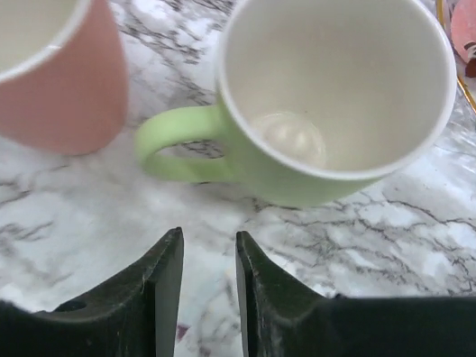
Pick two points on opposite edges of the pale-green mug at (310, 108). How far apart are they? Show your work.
Physical size ≈ 7.2 cm
Endpoints: (222, 38), (391, 172)
Apparent size = √((391 - 222)² + (172 - 38)²) = 216 px
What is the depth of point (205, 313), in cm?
19.7
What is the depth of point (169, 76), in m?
0.227
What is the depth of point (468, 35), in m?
0.214
